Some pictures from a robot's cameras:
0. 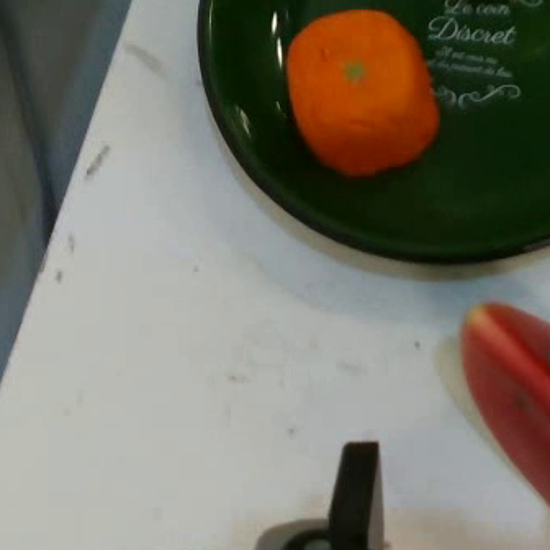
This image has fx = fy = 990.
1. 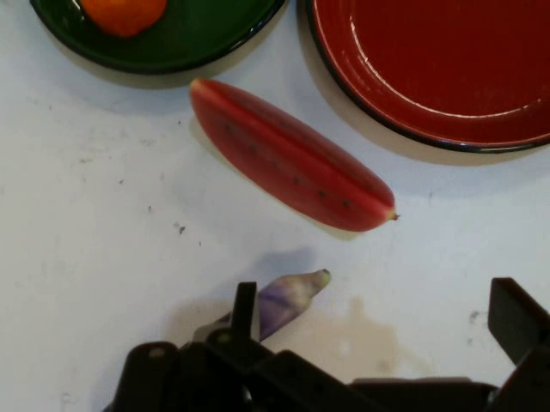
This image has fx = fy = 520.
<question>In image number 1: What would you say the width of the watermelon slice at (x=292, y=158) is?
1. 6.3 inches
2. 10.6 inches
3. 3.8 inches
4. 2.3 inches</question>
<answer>4. 2.3 inches</answer>
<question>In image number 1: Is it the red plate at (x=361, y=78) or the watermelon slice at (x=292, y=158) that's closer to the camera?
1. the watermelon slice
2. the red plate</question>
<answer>1. the watermelon slice</answer>
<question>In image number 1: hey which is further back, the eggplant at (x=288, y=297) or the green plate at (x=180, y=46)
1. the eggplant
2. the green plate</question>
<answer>2. the green plate</answer>
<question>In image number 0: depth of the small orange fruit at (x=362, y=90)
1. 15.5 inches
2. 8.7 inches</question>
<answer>1. 15.5 inches</answer>
